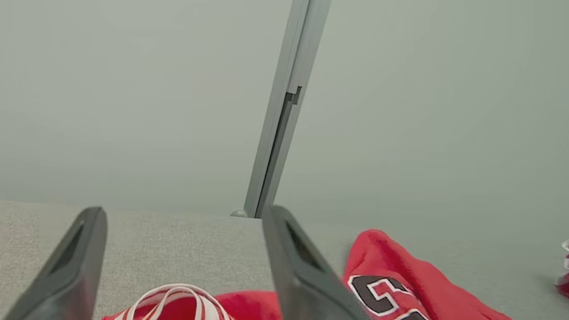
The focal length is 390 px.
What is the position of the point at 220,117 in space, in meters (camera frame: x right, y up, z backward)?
(-0.117, 0.078, -0.730)

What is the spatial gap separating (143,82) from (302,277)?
64.6cm

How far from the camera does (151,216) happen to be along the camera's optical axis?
44.2cm

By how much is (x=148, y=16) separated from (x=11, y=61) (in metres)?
0.233

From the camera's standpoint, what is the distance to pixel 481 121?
3.043 ft

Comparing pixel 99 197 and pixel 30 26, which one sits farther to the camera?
pixel 99 197

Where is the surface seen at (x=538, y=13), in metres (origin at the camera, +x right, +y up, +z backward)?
(0.476, 0.278, -0.879)

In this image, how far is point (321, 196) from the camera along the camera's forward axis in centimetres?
87.9

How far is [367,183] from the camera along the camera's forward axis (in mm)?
901

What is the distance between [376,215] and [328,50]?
0.385 meters

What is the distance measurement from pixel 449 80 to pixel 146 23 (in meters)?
0.595

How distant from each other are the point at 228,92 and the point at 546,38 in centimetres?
64.4

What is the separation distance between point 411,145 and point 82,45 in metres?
0.671

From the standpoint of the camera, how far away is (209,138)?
0.735 m

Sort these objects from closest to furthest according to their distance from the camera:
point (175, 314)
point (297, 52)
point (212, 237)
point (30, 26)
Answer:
point (175, 314)
point (212, 237)
point (30, 26)
point (297, 52)

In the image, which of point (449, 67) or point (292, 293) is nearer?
point (292, 293)

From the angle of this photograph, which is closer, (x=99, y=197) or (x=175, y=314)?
(x=175, y=314)

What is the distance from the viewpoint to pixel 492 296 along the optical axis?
45.1cm

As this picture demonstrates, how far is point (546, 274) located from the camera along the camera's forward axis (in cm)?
55.3

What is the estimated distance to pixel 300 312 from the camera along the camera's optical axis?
0.257 feet

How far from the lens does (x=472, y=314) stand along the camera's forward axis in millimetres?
372

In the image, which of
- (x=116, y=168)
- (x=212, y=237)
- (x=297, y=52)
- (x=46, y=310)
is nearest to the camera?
(x=46, y=310)

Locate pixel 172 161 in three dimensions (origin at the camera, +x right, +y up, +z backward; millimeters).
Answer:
(-209, -3, -723)
